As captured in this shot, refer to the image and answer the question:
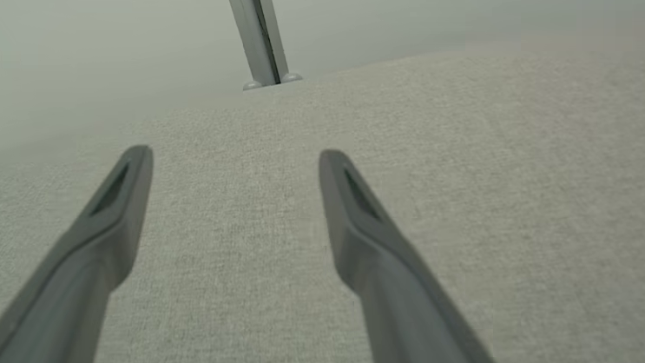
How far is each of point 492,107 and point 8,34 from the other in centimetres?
77.1

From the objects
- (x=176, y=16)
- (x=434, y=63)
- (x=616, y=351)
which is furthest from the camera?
(x=176, y=16)

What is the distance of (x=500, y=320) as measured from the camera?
194 mm

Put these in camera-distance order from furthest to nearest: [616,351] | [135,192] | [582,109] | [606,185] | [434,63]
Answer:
[434,63] > [582,109] > [606,185] > [616,351] > [135,192]

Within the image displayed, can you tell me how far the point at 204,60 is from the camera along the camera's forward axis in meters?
0.689

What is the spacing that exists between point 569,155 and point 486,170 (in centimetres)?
4.5

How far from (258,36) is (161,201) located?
0.465 meters

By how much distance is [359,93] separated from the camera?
0.371 metres

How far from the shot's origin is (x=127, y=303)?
0.727ft

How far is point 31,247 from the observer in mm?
269

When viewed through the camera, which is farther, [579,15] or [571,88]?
[579,15]

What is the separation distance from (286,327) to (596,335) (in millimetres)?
121

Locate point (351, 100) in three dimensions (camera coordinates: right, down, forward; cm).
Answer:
(2.3, -6.8, 36.0)

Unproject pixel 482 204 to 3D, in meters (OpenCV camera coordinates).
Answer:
(0.082, 0.011, 0.243)

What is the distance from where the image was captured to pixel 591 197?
0.237m

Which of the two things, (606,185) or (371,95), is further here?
(371,95)

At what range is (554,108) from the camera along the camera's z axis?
302mm

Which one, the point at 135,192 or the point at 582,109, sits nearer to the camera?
the point at 135,192

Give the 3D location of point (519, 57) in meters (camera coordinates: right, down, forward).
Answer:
(0.159, -0.102, 0.371)

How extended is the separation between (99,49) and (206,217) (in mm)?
567

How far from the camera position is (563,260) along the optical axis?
21.2 centimetres

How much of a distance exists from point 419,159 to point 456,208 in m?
0.046

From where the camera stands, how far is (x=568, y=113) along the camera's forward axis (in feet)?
0.968
